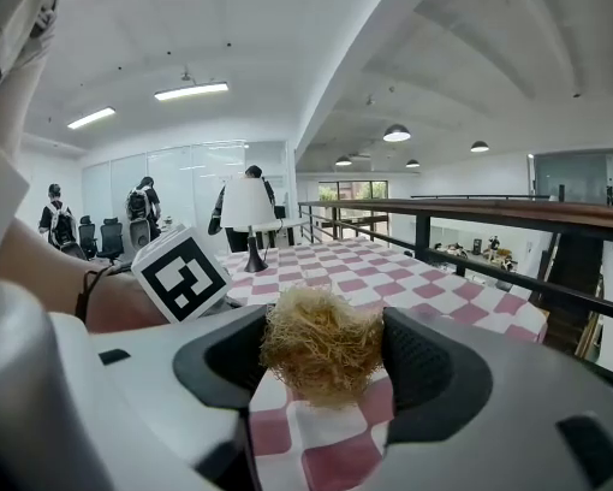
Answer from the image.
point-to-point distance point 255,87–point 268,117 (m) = 0.7
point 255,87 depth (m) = 2.8
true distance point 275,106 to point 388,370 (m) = 4.3
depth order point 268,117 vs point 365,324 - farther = point 268,117
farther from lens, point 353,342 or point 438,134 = point 438,134
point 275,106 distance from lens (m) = 3.1
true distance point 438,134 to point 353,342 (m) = 7.1
